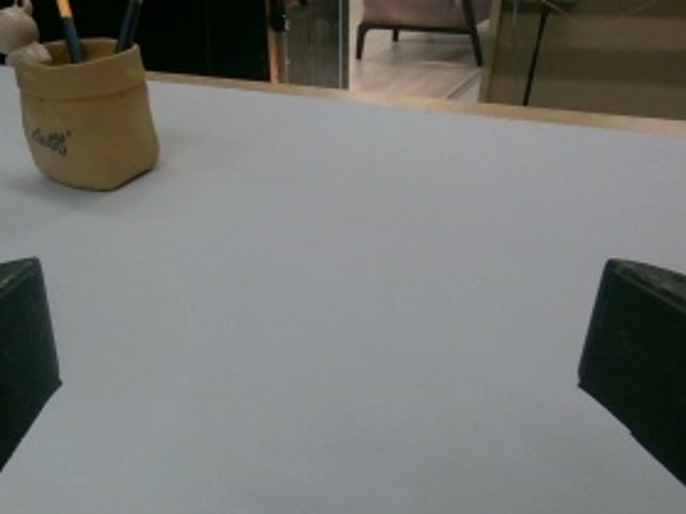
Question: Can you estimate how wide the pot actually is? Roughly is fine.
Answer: 8 cm

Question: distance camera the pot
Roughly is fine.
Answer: 31 cm

